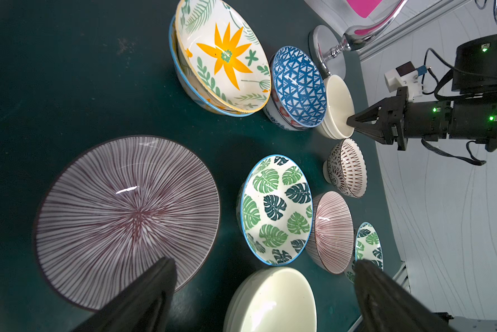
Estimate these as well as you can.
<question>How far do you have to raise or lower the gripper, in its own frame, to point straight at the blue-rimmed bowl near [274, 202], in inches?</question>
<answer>Move 3.3 in down.</answer>
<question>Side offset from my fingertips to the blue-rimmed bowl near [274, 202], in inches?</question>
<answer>0.5 in right.</answer>
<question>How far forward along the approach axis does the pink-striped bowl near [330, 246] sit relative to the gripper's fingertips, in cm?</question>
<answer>Roughly 16.4 cm ahead of the tips.</answer>
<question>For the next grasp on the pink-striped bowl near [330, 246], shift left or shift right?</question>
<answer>Right, judging by the image.</answer>
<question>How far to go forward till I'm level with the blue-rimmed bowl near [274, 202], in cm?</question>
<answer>Looks like 16.0 cm.</answer>
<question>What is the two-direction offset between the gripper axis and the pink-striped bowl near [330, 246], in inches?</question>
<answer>Move 4.4 in right and 7.0 in down.</answer>
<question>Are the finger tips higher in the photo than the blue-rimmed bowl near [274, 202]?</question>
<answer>No.</answer>
